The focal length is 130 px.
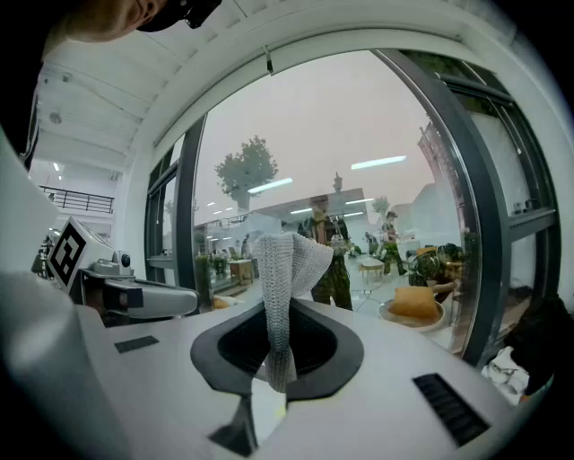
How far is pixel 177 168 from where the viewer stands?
859 millimetres

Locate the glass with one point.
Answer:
(359,154)

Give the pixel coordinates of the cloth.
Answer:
(284, 269)
